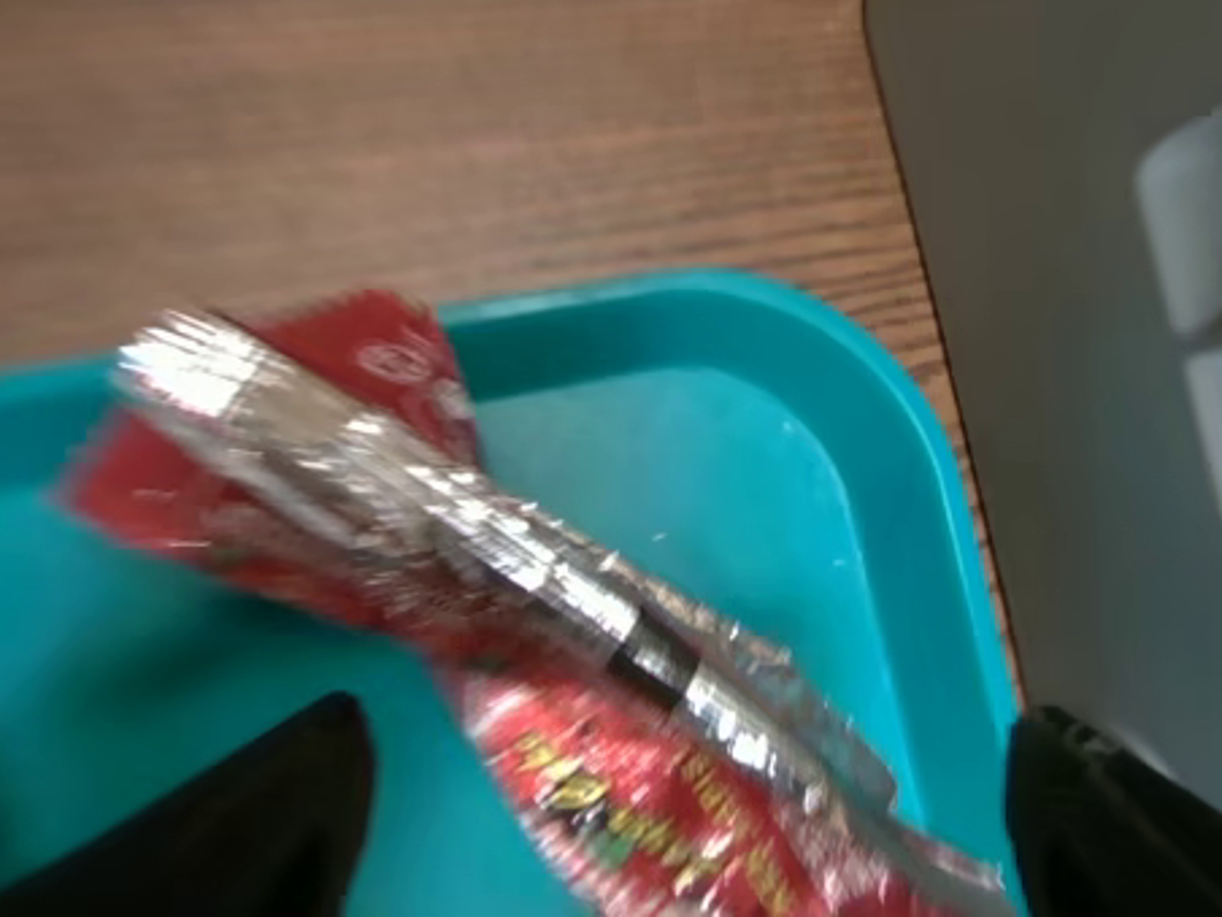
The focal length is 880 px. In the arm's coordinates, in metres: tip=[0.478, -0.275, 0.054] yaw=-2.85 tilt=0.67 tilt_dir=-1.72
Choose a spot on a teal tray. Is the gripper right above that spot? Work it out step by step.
Teal tray: at (701, 415)
Where the gripper would land: (642, 715)
Gap right in the picture ≈ 0.022 m
Gap up in the picture ≈ 0.047 m
Picture right, in the arm's axes = (cos(yaw), sin(yaw)) = (cos(-2.85), sin(-2.85)) = (-0.958, -0.287)
Picture up, in the arm's axes = (-sin(yaw), cos(yaw)) = (0.287, -0.958)
Move = gap right · picture right + gap up · picture up = 0.022 · (-0.958, -0.287) + 0.047 · (0.287, -0.958) = (-0.008, -0.051) m
Goal = tip + move = (0.478, -0.275) + (-0.008, -0.051) = (0.470, -0.326) m
Length of the move = √((-0.008)² + (-0.051)²) = 0.052 m
Lined up (within 0.02 m)? 0.052 ≥ 0.02, so no
